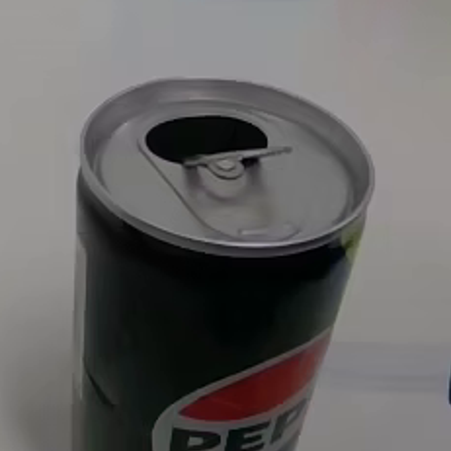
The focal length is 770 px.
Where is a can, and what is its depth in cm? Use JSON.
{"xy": [213, 268], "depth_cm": 12.0}
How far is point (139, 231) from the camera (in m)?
0.122
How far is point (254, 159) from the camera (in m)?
0.141
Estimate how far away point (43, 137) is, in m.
0.323
